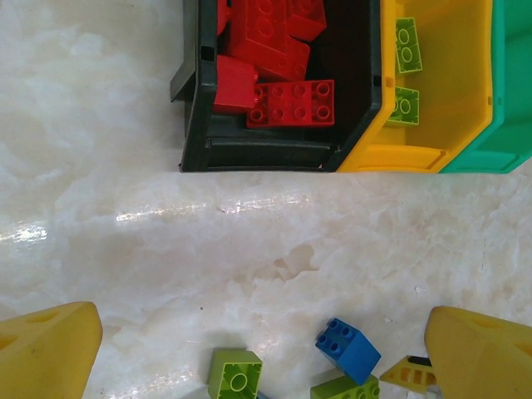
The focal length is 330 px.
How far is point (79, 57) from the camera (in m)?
0.205
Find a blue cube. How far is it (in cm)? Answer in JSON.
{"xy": [342, 342], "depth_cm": 27.3}
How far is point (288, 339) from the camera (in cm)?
27.9
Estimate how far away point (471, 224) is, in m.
0.385
